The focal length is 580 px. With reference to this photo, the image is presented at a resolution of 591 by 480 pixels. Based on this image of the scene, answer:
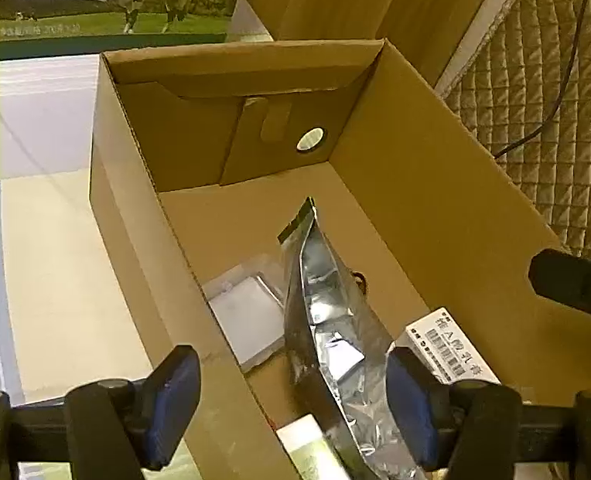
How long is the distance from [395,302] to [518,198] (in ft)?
0.430

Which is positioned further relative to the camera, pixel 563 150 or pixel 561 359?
pixel 563 150

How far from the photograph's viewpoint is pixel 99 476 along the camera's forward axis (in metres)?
0.071

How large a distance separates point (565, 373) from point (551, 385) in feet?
0.051

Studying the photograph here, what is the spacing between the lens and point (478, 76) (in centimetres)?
84.0

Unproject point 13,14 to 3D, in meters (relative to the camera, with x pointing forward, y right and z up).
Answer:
(0.423, -0.241, 0.190)

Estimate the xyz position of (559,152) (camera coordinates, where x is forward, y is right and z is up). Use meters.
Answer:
(0.747, 0.372, 0.121)

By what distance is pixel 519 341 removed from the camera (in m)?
0.359

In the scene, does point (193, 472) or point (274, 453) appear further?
point (193, 472)

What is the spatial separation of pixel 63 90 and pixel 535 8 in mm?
646

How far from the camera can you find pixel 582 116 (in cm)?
71.1

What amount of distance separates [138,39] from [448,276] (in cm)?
34.7

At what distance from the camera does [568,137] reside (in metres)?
0.734

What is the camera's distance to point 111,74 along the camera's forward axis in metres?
0.294

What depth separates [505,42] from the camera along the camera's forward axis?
0.787m

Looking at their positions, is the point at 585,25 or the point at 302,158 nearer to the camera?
the point at 302,158

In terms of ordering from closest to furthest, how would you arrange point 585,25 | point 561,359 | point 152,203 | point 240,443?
point 240,443 → point 152,203 → point 561,359 → point 585,25

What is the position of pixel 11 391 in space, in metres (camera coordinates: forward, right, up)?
(0.298, -0.164, -0.089)

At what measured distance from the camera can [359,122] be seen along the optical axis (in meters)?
0.451

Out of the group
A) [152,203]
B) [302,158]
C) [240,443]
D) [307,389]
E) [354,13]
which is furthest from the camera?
[354,13]

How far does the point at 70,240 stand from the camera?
373 millimetres

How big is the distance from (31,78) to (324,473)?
41.3 centimetres

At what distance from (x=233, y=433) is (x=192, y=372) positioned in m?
0.116
